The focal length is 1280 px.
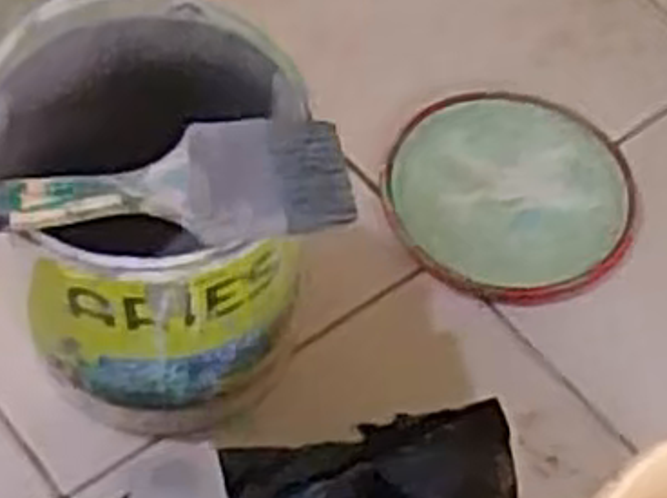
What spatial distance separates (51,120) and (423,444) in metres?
0.288

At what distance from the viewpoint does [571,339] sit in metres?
0.881

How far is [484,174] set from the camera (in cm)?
93.5

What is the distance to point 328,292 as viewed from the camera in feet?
2.855

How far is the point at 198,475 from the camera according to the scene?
693 millimetres

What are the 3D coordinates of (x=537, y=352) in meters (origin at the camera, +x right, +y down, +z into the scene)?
(0.136, 0.069, 0.850)

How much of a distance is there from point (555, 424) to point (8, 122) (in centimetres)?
38.5

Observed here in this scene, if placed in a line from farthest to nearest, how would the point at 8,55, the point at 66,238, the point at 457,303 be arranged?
the point at 457,303 > the point at 8,55 > the point at 66,238

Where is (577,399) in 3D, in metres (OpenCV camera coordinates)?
(0.159, 0.098, 0.826)

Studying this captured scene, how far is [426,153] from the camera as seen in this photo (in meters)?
0.943

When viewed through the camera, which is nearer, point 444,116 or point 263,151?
point 263,151

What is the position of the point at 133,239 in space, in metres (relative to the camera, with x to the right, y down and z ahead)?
(-0.101, -0.004, 0.647)

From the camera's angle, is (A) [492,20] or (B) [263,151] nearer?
(B) [263,151]

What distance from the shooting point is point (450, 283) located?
87.6 cm

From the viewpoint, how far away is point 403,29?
3.341ft

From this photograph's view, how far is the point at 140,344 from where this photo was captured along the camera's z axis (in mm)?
707

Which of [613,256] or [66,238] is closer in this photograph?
[66,238]

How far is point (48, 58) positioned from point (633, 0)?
1.666 ft

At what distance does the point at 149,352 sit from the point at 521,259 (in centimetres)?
29.9

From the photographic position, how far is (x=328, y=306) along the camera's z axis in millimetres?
865

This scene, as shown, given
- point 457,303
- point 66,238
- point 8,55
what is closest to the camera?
point 66,238

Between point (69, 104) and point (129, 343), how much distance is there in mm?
147

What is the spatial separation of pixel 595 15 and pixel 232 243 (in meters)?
0.500
